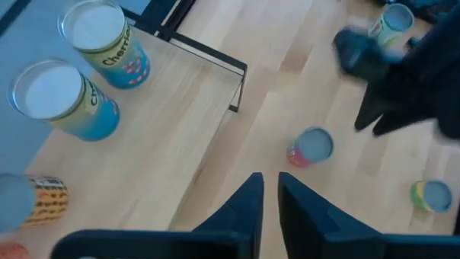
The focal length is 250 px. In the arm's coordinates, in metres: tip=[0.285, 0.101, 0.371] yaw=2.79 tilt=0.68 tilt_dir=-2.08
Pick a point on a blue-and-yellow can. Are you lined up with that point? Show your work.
Blue-and-yellow can: pixel (94, 26)
Where the gripper would land if lowered straight down: (226, 212)
Offset right in the picture: about -0.163 m
Offset up in the picture: about 0.185 m
Picture right, in the arm's axes = (cos(yaw), sin(yaw)) = (cos(2.79), sin(2.79)) = (-0.939, 0.344)
Picture up, in the arm's axes = (-sin(yaw), cos(yaw)) = (-0.344, -0.939)
Move = offset right * picture right + offset up * picture up = -0.163 * (-0.939, 0.344) + 0.185 * (-0.344, -0.939) = (0.089, -0.230) m
New position = tip + move = (0.285, 0.101) + (0.089, -0.230) = (0.374, -0.129) m
Distance to move = sqrt(0.089^2 + (-0.230)^2) = 0.247 m
Lined up (within 0.02 m)? 0.247 >= 0.02, so no
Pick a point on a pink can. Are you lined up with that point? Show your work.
Pink can: pixel (310, 149)
Where the gripper would land if lowered straight down: (226, 212)
Offset right in the picture: about 0.136 m
Offset up in the picture: about 0.101 m
Picture right, in the arm's axes = (cos(yaw), sin(yaw)) = (cos(2.79), sin(2.79)) = (-0.939, 0.344)
Picture up, in the arm's axes = (-sin(yaw), cos(yaw)) = (-0.344, -0.939)
Move = offset right * picture right + offset up * picture up = 0.136 * (-0.939, 0.344) + 0.101 * (-0.344, -0.939) = (-0.162, -0.048) m
New position = tip + move = (0.285, 0.101) + (-0.162, -0.048) = (0.123, 0.053) m
Distance to move = sqrt((-0.162)^2 + (-0.048)^2) = 0.169 m
Lined up (within 0.02 m)? 0.169 >= 0.02, so no
